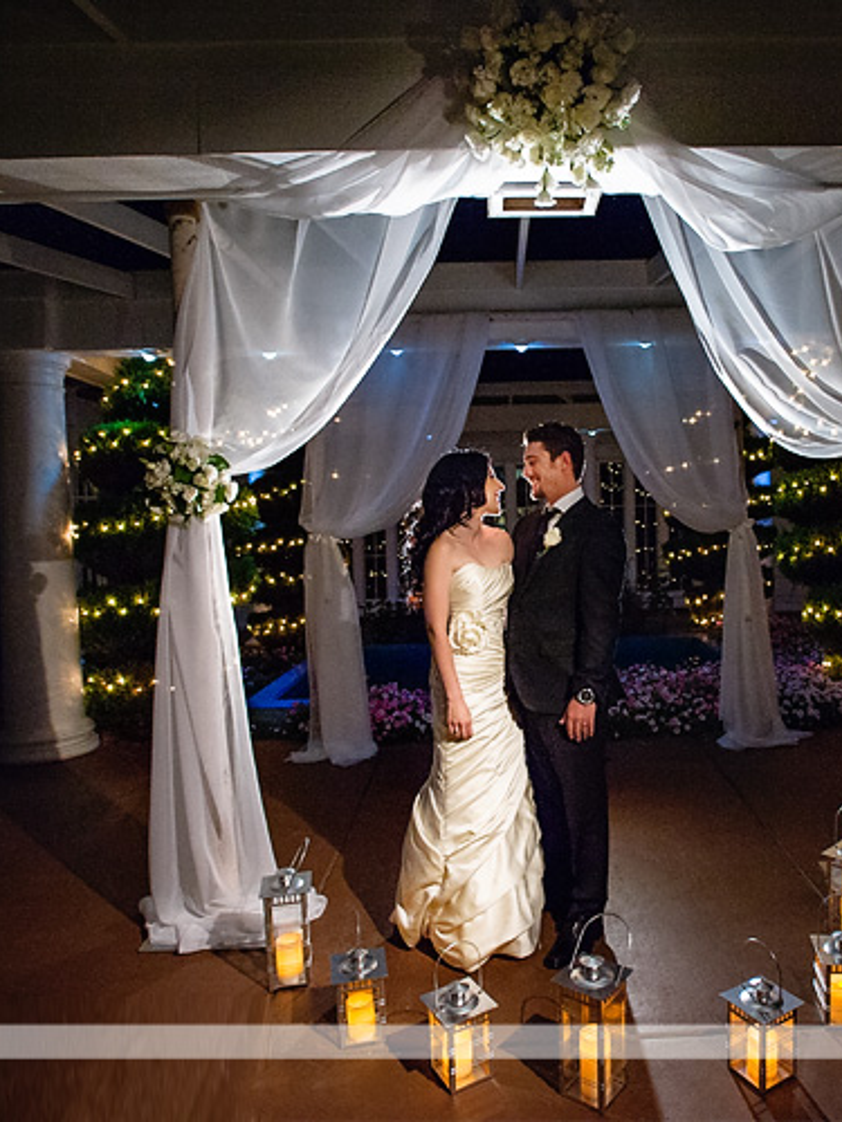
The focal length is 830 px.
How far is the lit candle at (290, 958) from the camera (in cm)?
280.5
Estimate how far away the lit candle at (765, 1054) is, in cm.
222.3
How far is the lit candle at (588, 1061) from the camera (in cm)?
217.0
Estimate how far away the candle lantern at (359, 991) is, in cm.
249.6
